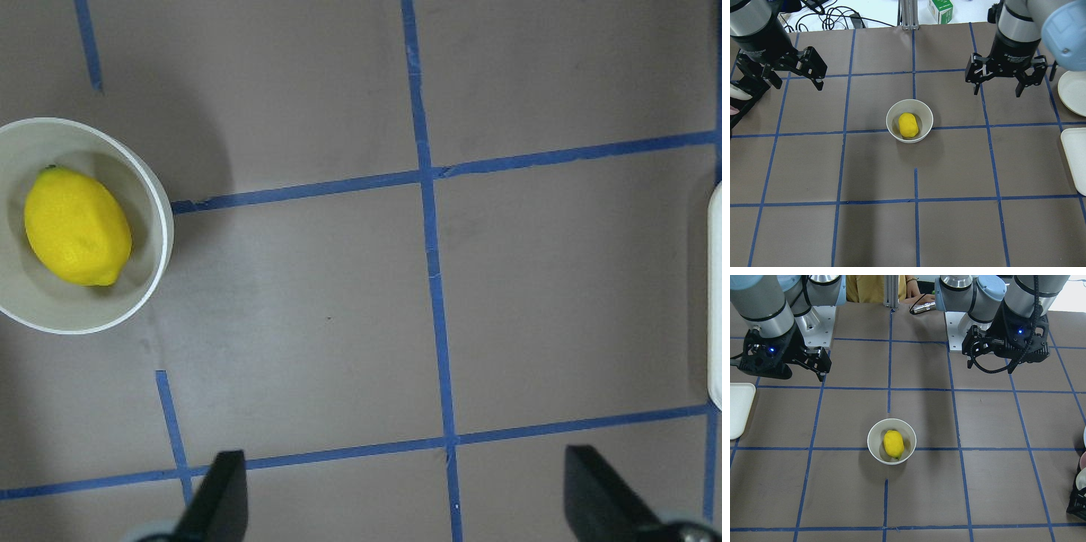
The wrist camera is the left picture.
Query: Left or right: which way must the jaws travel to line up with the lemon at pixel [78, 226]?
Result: Left!
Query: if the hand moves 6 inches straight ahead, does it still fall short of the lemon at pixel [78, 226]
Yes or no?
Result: yes
